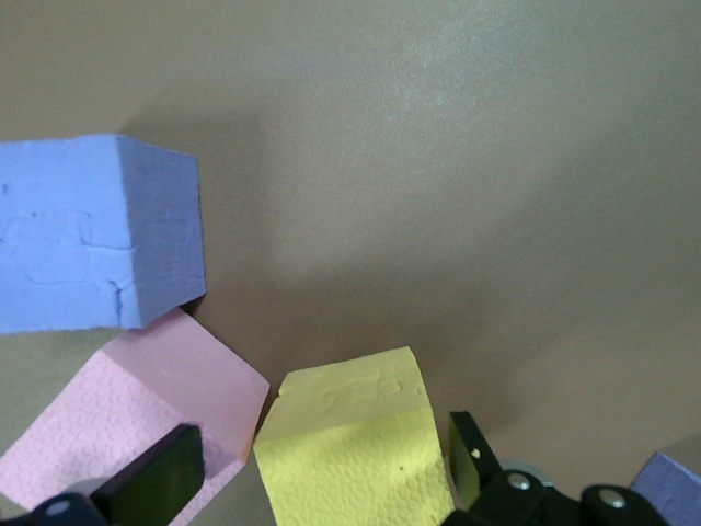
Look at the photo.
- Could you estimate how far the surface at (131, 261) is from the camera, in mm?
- roughly 138 mm
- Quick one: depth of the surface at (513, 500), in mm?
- roughly 97 mm
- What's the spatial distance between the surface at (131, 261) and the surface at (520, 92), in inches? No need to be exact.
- roughly 7 in
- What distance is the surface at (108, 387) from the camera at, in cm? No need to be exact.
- roughly 14 cm
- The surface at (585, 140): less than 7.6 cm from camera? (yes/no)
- no
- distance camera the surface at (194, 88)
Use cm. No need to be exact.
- roughly 18 cm
